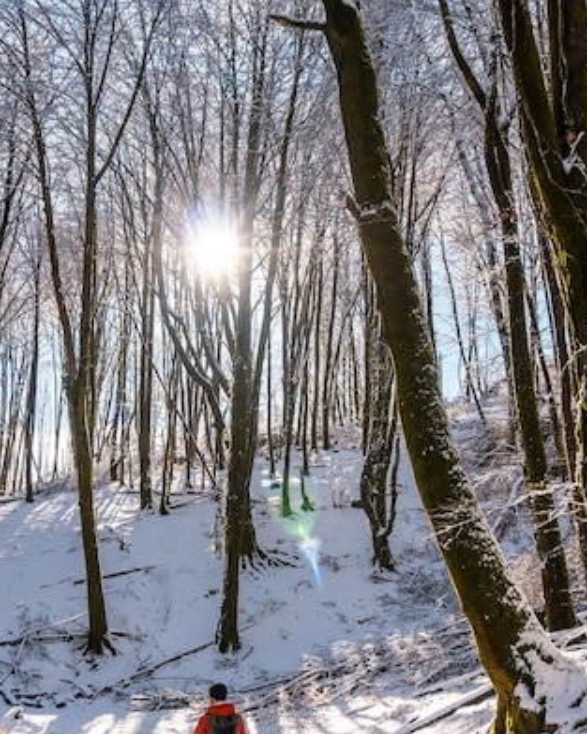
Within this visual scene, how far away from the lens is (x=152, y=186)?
16.1 metres

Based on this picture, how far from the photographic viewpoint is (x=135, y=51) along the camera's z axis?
1354 cm

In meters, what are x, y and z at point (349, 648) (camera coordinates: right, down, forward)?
(1.08, 5.48, 13.14)

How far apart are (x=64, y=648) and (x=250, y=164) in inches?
401

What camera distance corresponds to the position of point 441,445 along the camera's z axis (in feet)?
18.2

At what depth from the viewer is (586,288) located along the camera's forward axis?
4.86m

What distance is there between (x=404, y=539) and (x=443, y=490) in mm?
13645

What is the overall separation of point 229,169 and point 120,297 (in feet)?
37.2

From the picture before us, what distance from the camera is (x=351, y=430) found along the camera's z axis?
31749 mm

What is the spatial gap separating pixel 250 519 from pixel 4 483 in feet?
60.5

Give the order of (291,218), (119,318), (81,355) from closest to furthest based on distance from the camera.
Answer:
1. (81,355)
2. (291,218)
3. (119,318)

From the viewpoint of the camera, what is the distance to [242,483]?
13637 mm

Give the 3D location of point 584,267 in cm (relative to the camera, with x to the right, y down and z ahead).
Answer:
(203, -69, 486)

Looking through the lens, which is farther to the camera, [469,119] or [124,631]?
[124,631]

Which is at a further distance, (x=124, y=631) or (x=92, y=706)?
(x=124, y=631)

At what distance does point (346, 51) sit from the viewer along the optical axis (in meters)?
5.91

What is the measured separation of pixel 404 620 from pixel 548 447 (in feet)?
28.2

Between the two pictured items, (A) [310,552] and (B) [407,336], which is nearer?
(B) [407,336]

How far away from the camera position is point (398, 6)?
30.2 feet

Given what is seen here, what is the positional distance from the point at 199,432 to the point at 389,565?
16.5 m

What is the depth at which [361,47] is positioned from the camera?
5.89m

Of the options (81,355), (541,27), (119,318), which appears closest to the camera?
(541,27)

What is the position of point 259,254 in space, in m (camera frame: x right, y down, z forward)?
(-0.74, -2.38, 14.33)
